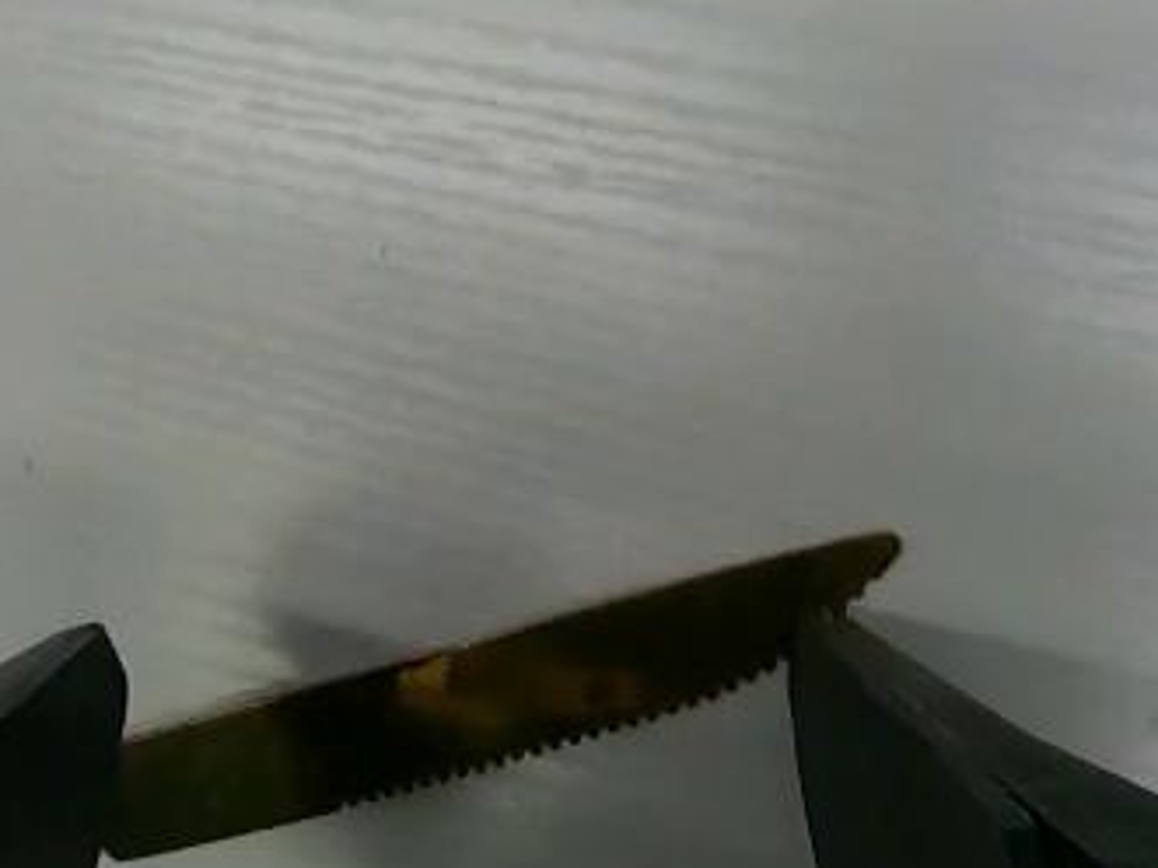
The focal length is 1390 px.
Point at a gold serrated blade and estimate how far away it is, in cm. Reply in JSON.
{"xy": [498, 684], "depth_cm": 16.0}
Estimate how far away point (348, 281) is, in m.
0.159
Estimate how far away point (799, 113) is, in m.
0.142
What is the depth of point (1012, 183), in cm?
13.7
